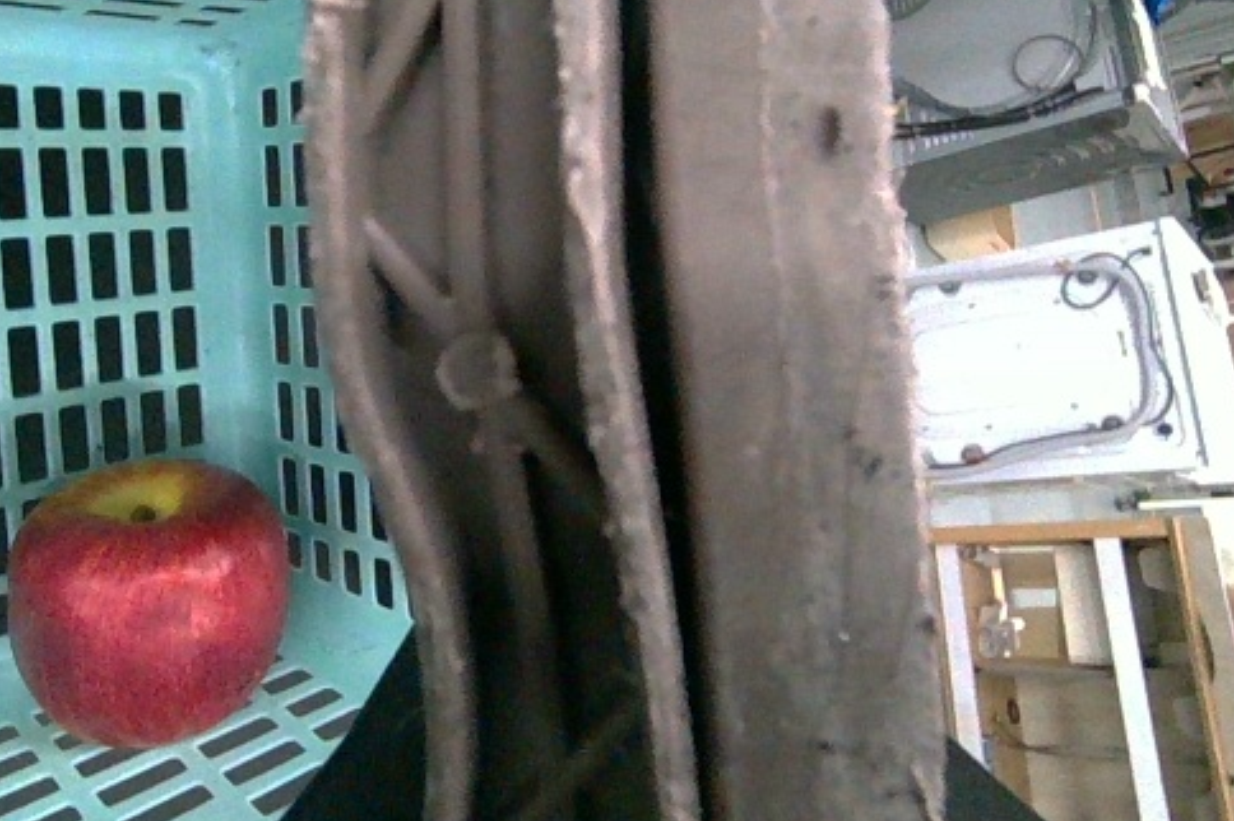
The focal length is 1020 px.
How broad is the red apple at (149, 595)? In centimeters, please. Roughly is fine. About 8 centimetres.
